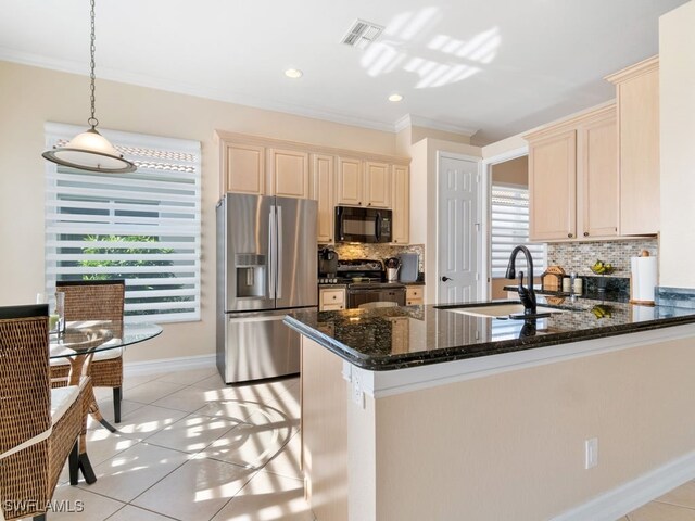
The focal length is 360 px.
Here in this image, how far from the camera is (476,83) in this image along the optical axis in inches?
152

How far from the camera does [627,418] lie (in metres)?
1.67

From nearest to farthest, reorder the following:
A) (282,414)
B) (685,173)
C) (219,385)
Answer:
(685,173), (282,414), (219,385)

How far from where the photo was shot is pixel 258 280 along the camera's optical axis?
367cm

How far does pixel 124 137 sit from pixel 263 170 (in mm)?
1390

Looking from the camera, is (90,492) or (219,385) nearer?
(90,492)

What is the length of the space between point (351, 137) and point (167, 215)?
246 centimetres

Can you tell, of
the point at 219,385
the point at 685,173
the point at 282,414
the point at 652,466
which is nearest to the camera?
the point at 652,466

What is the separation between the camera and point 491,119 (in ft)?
16.1

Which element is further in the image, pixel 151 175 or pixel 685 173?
pixel 151 175

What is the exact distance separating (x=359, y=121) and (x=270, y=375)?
3343 millimetres

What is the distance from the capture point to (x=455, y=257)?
4.77 metres

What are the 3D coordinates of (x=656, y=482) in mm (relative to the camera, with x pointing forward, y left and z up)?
(1789, -1515, -1089)

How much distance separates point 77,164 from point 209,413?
6.50ft

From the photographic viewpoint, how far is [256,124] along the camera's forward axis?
4.29 meters

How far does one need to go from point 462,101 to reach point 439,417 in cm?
408

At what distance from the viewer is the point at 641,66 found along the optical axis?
8.41 ft

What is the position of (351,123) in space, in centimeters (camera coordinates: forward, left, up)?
(480, -5, 181)

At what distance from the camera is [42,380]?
1265 mm

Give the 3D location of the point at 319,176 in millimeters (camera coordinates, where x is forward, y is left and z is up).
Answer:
(4277, 325, 987)

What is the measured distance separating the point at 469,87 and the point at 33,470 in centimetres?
448

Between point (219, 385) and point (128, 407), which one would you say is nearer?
point (128, 407)

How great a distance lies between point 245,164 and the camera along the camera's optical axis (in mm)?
3893
